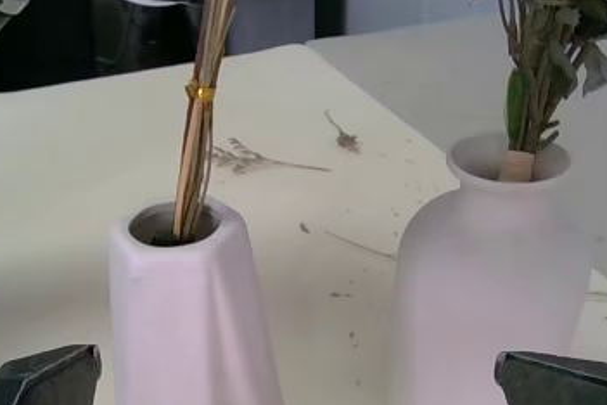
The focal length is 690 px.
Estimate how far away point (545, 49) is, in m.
0.23
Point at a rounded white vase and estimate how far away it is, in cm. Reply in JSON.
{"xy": [491, 277], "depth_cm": 25.4}
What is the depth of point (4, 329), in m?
0.41
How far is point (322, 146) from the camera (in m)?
0.60
